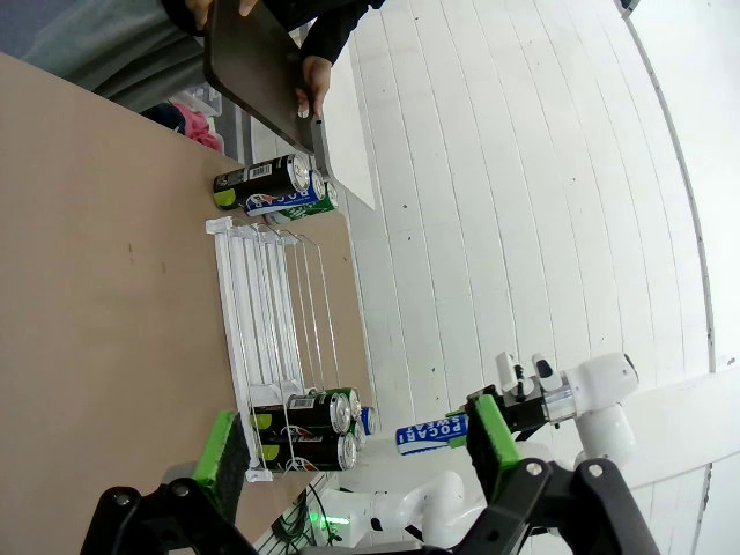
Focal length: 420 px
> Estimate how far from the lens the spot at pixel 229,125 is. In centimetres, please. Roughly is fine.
about 223 cm
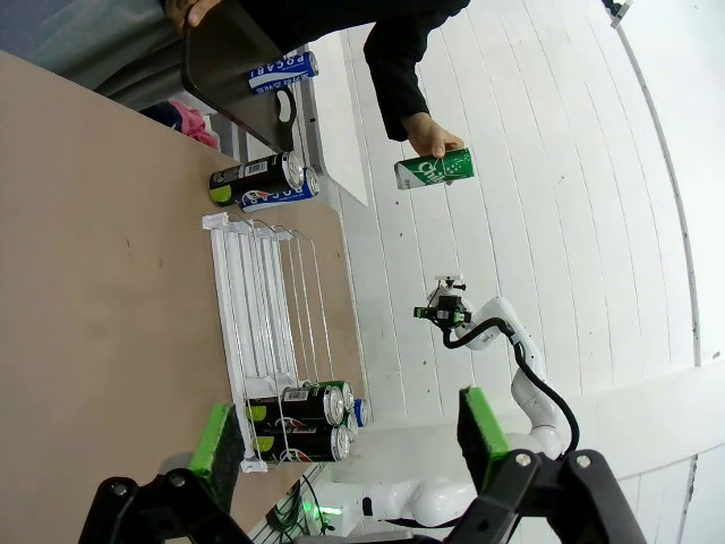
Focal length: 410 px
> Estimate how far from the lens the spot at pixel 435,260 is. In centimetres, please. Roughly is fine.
about 211 cm
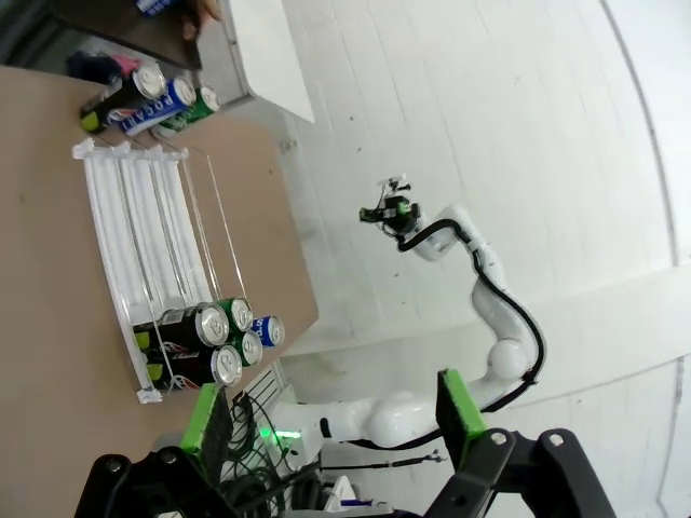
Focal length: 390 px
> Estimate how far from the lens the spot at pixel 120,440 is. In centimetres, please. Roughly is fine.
about 43 cm
